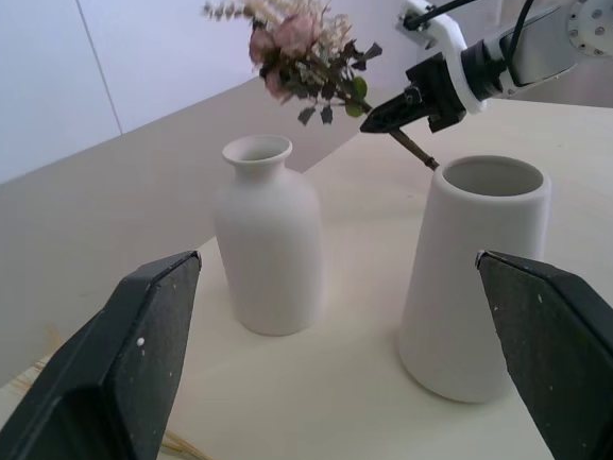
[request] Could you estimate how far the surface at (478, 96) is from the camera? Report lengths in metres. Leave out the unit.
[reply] 0.369
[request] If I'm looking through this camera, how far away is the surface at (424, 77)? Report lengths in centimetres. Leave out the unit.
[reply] 38.0
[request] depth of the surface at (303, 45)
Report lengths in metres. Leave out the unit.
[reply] 0.353
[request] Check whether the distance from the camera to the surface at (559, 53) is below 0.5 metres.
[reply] yes
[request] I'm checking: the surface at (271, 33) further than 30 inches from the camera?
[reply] no
